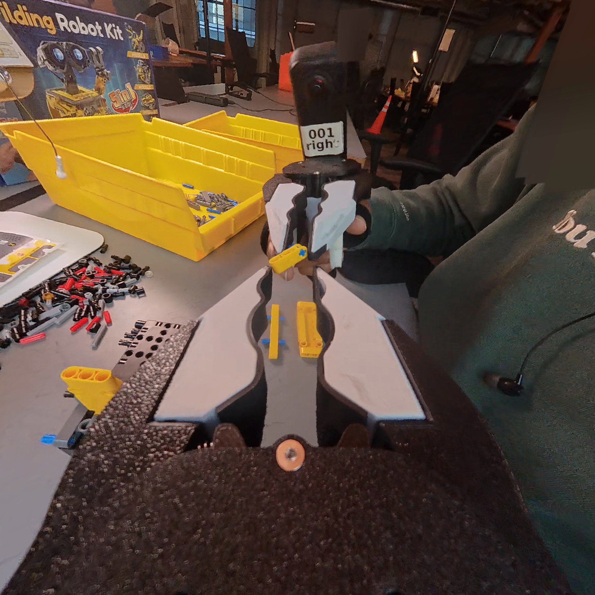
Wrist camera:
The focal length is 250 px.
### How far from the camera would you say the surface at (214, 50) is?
448.9 cm

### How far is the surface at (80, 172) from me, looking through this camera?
30.3 cm

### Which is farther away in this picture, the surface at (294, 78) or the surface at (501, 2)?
The surface at (501, 2)

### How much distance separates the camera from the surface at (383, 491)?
4.7 cm

